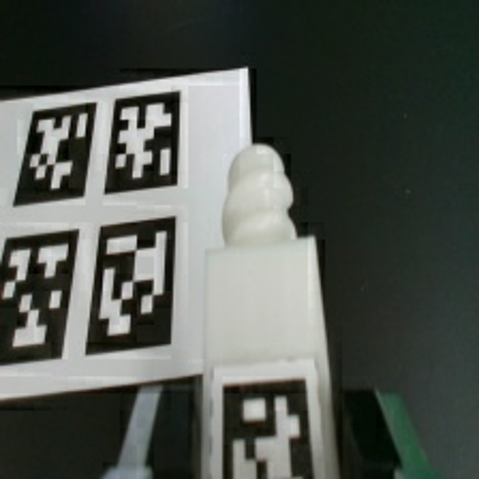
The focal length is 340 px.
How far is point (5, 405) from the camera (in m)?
0.18
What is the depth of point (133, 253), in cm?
20.3
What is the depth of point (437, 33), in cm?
24.5
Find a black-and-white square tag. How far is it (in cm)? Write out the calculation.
Pixel: (146, 133)
Opposite edges: (112, 142), (178, 142)
Apparent size = 178 - 112 = 66 px
Real size ≈ 4.6 cm
Depth = focal length · real size / apparent size = 340 · 4.6 / 66 = 23.7 cm
